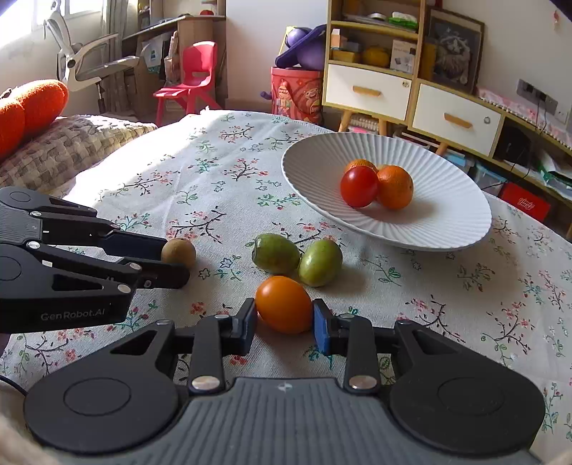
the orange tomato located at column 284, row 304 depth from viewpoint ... 14.4 cm
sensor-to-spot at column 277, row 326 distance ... 14.6 cm
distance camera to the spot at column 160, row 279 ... 15.0 cm
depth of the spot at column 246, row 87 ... 144.9 cm
